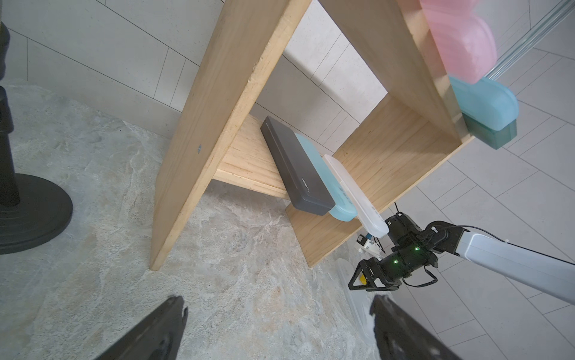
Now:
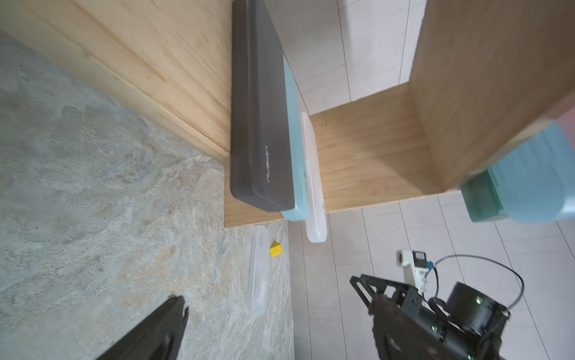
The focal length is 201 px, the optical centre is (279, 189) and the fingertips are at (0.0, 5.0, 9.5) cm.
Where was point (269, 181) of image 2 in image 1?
[310, 192]
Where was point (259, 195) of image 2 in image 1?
[308, 201]
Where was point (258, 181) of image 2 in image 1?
[304, 193]
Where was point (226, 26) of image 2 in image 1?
[262, 140]
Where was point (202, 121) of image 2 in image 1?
[269, 181]
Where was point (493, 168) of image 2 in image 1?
[462, 109]
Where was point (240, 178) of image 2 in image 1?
[295, 198]
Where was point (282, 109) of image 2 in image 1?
[305, 158]
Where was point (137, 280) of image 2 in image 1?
[265, 313]
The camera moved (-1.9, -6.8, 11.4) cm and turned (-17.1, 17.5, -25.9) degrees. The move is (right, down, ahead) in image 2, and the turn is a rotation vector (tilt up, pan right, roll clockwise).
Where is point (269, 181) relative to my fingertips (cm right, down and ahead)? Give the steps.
Same point in image 1: (310, 192)
Lens distortion: small
Corrected for the turn = (310, 192) rotated by (17.1, -17.5, 25.9) degrees = (259, 132)
Disparity in y = 132 - 181 = -49 px
Pixels from centre = 132 - 189 = -57 px
Depth = (focal length * move down - pixels from centre * move ahead) / disparity = (201 * (-6.8) - (-57) * 11.4) / (-49) = (-1366.8 - (-649.8)) / (-49) = -717 / (-49) = 14.6 cm
Right of the camera = (x - centre x) * depth / focal length = (269 - 279) * 14.6 / 201 = -0.7 cm
Down from the camera = (y - centre y) * depth / focal length = (181 - 189) * 14.6 / 201 = -0.6 cm
From the fingertips = (right, down, depth) - fingertips = (-0.7, -0.6, 14.6) - (0.0, 5.0, 9.5) = (-0.7, -5.6, 5.1) cm
Between the fingers? no
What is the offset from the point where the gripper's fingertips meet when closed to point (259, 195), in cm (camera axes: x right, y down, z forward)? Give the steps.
Same point in image 1: (308, 201)
Lens distortion: small
Corrected for the turn = (308, 201) rotated by (17.1, -17.5, 25.9) degrees = (253, 139)
Disparity in y = 139 - 195 = -56 px
Pixels from centre = 139 - 189 = -50 px
Depth = (focal length * move down - pixels from centre * move ahead) / disparity = (201 * (-6.8) - (-50) * 11.4) / (-56) = (-1366.8 - (-570)) / (-56) = -796.8 / (-56) = 14.2 cm
Right of the camera = (x - centre x) * depth / focal length = (259 - 279) * 14.2 / 201 = -1.4 cm
Down from the camera = (y - centre y) * depth / focal length = (195 - 189) * 14.2 / 201 = 0.4 cm
From the fingertips = (right, down, depth) - fingertips = (-1.4, 0.4, 14.2) - (0.0, 5.0, 9.5) = (-1.4, -4.6, 4.7) cm
Between the fingers? no
